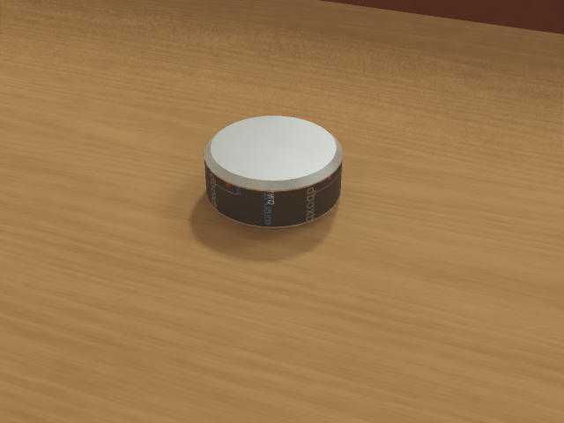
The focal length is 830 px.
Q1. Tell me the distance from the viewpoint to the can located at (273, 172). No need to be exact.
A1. 48 cm

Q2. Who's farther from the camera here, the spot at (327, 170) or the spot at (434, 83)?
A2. the spot at (434, 83)

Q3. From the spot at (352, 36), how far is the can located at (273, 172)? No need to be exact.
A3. 29 cm

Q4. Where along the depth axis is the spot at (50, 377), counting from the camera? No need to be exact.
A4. 40 cm

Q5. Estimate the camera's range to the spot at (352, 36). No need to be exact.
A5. 73 cm

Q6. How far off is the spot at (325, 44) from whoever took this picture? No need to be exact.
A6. 71 cm

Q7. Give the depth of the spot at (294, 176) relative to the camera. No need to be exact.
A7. 48 cm

